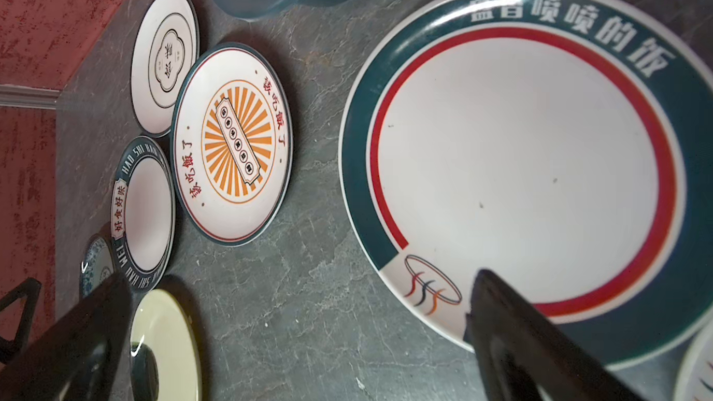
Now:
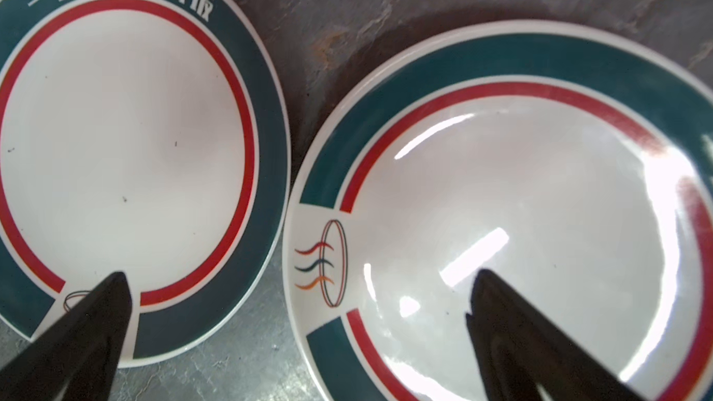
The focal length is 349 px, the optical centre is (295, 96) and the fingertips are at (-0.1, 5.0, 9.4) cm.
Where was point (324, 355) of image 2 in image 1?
out of view
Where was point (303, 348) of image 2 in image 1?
out of view
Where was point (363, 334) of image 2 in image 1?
out of view
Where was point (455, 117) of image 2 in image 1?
out of view
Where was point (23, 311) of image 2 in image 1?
[373, 247]
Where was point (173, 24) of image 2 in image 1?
[590, 65]
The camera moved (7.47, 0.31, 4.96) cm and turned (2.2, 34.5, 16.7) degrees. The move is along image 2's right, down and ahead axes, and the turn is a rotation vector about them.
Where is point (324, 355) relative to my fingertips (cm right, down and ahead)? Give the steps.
Same point in image 1: out of view, so can't triangulate
Depth by eye: about 14.8 cm
Right of the camera: about 1.2 cm
Down from the camera: about 10.3 cm
Offset = (right, down, depth) - fingertips = (1.2, 10.3, 14.8) - (-0.1, 5.0, 9.4) = (1.3, 5.3, 5.4) cm
Would the fingertips close on that exact spot? no
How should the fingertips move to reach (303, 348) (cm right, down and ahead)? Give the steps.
Same point in image 1: out of view, so can't triangulate
Depth by eye: about 14.6 cm
Right of the camera: about 0.4 cm
Down from the camera: about 9.9 cm
Offset = (right, down, depth) - fingertips = (0.4, 9.9, 14.6) - (-0.1, 5.0, 9.4) = (0.5, 4.9, 5.2) cm
Would the fingertips close on that exact spot? no
